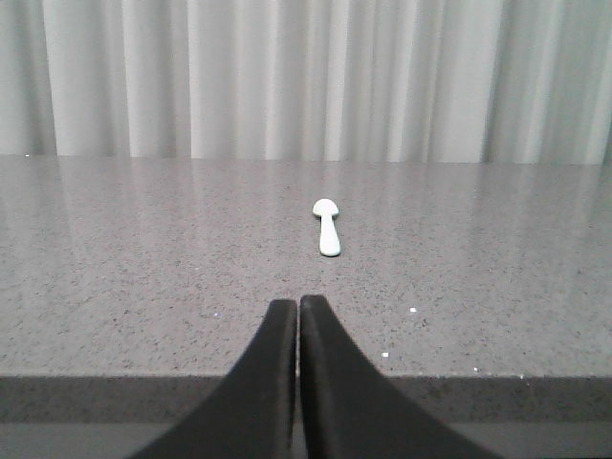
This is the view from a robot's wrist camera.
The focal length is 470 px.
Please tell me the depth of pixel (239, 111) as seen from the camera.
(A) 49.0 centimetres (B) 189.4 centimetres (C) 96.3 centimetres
(C) 96.3 centimetres

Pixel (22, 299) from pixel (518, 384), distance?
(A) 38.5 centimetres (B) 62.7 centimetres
(A) 38.5 centimetres

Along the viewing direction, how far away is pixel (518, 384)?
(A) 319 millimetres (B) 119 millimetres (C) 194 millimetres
(A) 319 millimetres

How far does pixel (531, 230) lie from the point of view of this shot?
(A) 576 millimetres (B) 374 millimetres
(A) 576 millimetres

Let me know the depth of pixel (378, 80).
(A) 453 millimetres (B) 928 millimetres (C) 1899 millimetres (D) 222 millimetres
(B) 928 millimetres

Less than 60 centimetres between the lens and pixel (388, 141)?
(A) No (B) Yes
(A) No

